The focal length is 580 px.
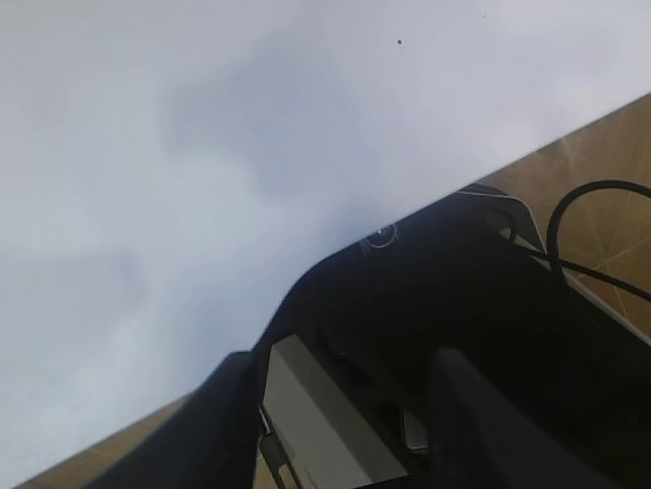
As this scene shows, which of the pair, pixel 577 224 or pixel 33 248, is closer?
pixel 33 248

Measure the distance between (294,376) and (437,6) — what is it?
50.0cm

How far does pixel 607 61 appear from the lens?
10.50 inches

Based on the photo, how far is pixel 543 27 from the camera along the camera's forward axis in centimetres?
26.0

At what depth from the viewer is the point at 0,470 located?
0.22m

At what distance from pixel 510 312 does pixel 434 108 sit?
0.36 metres

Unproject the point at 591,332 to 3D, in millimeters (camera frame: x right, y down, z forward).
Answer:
(222, 74, 490)

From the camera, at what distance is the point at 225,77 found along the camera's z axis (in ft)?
0.76

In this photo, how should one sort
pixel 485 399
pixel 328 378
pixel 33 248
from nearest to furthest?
pixel 485 399 < pixel 33 248 < pixel 328 378

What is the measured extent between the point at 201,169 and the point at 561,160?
2.964ft

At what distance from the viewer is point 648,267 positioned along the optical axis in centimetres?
105.9

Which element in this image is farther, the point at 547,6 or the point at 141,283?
the point at 547,6

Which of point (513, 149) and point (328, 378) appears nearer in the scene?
point (513, 149)

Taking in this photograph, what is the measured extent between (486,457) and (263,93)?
0.608 feet

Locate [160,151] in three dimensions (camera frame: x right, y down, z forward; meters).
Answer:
(-0.064, -0.036, 0.228)

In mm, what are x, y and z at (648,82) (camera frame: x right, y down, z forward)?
(149, -75, 271)

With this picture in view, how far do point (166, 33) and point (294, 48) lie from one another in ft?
0.16

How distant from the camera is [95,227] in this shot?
223 millimetres

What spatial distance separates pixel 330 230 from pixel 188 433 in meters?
0.16

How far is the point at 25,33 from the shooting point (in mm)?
218

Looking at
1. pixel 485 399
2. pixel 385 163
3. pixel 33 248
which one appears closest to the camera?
pixel 485 399

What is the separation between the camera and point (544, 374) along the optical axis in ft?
1.55

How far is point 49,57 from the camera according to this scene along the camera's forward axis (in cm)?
22.0
